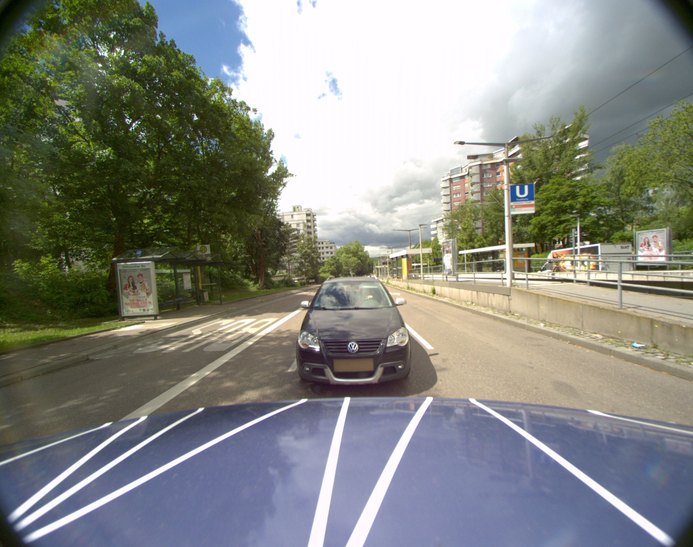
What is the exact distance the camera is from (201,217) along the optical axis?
12940 mm

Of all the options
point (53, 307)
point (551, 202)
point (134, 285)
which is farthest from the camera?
point (551, 202)

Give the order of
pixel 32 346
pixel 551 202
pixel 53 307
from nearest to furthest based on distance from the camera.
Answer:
pixel 32 346 → pixel 53 307 → pixel 551 202

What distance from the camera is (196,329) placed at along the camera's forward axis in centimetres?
834

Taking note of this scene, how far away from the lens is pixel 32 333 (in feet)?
27.9

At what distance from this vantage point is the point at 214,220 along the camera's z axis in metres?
12.2

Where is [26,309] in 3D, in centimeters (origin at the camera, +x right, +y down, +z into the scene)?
(-1306, 133, 987)

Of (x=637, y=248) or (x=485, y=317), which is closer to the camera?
(x=485, y=317)

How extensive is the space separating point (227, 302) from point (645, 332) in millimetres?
16722

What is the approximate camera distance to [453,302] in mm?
11674

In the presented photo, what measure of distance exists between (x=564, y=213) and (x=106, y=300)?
50.7 metres

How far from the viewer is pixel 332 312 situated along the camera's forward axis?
16.4 feet

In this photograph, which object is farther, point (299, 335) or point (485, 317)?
point (485, 317)

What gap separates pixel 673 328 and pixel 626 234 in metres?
43.8

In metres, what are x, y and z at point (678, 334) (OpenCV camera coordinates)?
(4.96, 0.87, 3.64)

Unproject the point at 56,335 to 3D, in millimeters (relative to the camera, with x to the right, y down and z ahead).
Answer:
(-9934, 2012, 8309)

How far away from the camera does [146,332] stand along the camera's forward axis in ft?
24.8

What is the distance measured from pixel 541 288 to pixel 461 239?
49252 millimetres

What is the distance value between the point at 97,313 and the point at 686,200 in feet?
176

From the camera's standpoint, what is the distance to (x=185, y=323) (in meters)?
8.79

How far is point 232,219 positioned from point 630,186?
3432 centimetres

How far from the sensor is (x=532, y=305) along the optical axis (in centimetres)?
654

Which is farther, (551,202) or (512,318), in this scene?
(551,202)
